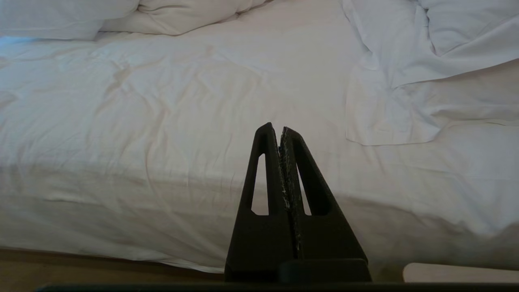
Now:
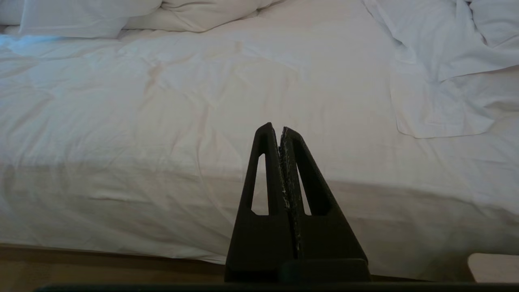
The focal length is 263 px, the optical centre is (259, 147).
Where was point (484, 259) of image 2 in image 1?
[420, 268]
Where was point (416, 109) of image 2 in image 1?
[367, 116]
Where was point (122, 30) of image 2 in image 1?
[99, 32]
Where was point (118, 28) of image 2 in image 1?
[94, 31]
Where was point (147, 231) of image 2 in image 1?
[104, 233]
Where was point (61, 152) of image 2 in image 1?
[15, 154]
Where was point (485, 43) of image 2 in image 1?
[434, 51]
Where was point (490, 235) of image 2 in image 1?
[433, 244]
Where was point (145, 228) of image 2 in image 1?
[102, 230]
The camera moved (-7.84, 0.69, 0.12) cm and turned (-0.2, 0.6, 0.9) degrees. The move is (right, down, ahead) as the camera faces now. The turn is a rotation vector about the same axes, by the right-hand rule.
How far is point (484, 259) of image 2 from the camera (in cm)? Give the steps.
Same point in image 1: (420, 268)
Lens distortion: small
Without the rotation = (420, 268) rotated by (0.2, -0.6, -0.9) degrees = (418, 264)
Disparity in x = 418 - 484 = -66 px
Pixels from centre = 418 - 259 = 159 px
Depth = (focal length · move right - pixels from centre · move ahead) / disparity = (263 · (-7.84) - 159 · 0.12) / (-66) = (-2061.92 - 19.08) / (-66) = -2081 / (-66) = 31.5 cm
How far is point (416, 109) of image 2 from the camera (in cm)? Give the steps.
Same point in image 1: (367, 116)
Lens distortion: small
Without the rotation = (367, 116) rotated by (0.2, -0.6, -0.9) degrees = (363, 114)
Disparity in x = 363 - 416 = -53 px
Pixels from centre = 363 - 259 = 104 px
Depth = (focal length · move right - pixels from centre · move ahead) / disparity = (263 · (-7.84) - 104 · 0.12) / (-53) = (-2061.92 - 12.48) / (-53) = -2074.4 / (-53) = 39.1 cm
